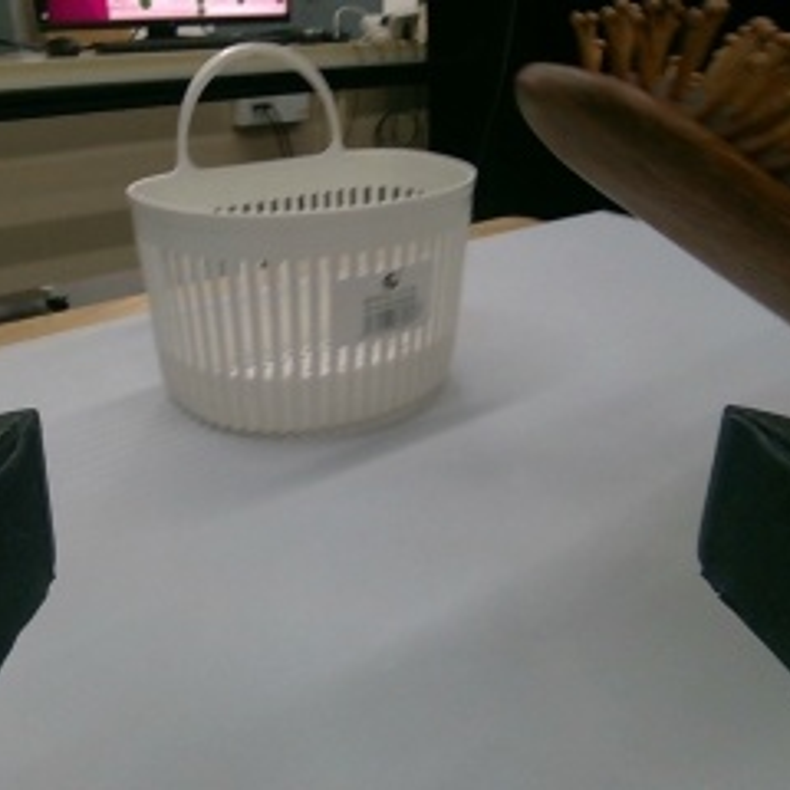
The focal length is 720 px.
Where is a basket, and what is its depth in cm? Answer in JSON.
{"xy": [304, 251], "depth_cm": 27.1}
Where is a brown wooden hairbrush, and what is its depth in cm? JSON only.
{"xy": [745, 143], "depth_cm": 14.2}
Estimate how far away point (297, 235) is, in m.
0.268
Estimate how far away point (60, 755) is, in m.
0.181
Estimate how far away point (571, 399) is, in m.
0.342
